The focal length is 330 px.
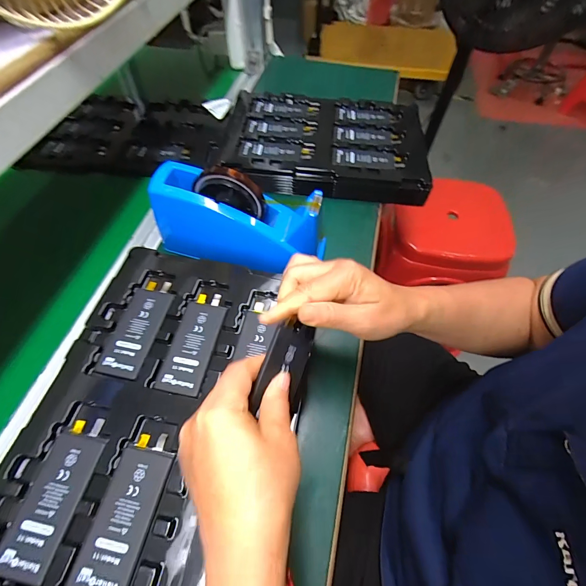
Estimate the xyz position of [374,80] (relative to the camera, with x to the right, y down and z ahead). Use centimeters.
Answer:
(22.9, -59.8, 93.0)

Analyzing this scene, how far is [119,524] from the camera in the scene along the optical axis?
0.254 metres

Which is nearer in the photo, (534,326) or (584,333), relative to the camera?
(584,333)

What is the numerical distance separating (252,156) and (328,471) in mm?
443

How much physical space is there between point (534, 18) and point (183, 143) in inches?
30.33

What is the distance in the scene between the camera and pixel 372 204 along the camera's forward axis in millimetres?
518

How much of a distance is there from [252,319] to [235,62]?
2.198 feet

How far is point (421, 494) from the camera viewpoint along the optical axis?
0.336 m

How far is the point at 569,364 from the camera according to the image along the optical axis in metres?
0.246

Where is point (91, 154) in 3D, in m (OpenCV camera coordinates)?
(-0.339, -0.233, 0.556)

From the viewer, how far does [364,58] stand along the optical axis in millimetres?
2316

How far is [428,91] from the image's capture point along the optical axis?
190.5cm

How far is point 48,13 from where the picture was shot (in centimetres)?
30.8

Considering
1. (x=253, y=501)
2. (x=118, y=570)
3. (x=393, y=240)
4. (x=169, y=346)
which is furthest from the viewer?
(x=393, y=240)

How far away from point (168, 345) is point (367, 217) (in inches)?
13.37

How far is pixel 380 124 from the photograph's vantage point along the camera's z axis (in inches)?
22.48

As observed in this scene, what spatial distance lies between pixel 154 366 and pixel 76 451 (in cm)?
8.9

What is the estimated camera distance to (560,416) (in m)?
0.221

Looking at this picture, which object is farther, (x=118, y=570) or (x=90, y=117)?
(x=90, y=117)

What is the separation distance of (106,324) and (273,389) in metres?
0.204

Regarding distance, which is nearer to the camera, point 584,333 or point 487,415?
point 584,333

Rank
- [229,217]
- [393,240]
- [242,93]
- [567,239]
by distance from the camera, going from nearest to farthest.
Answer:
1. [229,217]
2. [242,93]
3. [393,240]
4. [567,239]

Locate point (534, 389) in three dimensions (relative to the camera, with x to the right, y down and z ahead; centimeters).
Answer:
(19.0, 7.5, 25.9)
